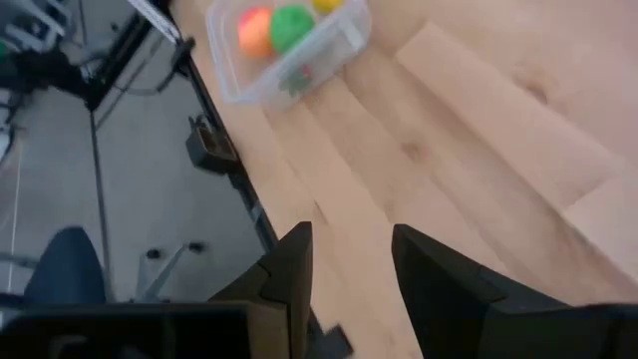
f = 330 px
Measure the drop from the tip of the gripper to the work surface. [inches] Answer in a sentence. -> I'd estimate 6 inches.
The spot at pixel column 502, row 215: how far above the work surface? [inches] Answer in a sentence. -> Its height is 0 inches.
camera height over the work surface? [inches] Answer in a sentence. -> The camera is at 10 inches.
